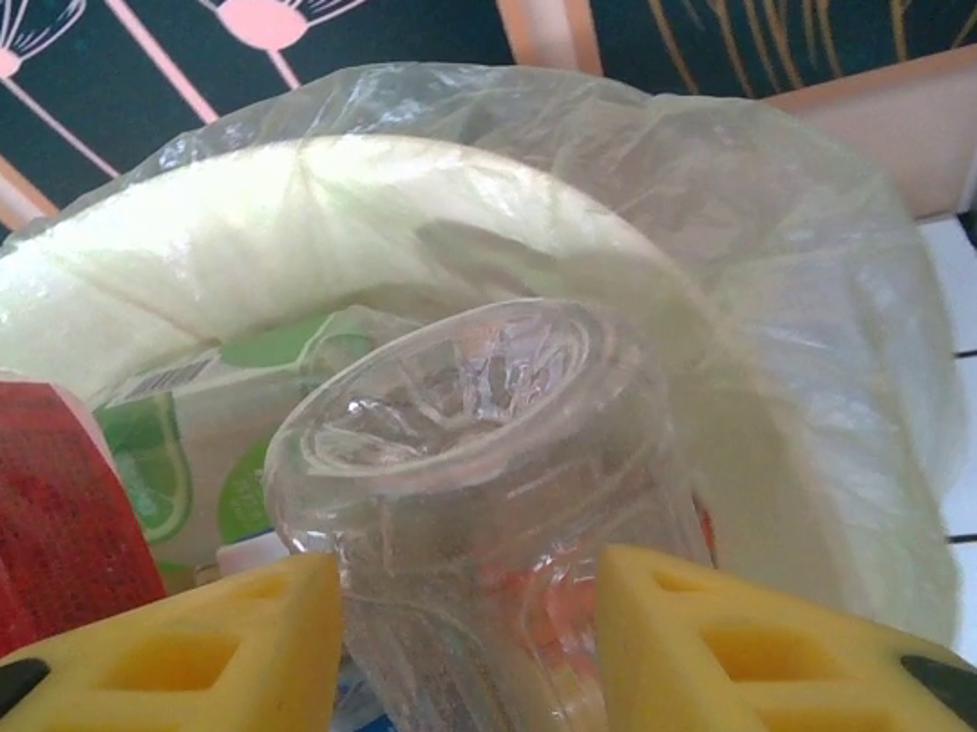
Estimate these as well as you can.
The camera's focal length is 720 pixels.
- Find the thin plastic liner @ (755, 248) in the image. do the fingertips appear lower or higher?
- In the image, the fingertips appear lower than the thin plastic liner @ (755, 248).
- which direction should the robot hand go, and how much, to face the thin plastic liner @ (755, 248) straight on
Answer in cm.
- 5.9 centimeters right and 2.2 centimeters up.
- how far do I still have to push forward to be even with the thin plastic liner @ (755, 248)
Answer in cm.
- 6.7 centimeters more.
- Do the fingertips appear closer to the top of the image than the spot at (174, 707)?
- Yes.
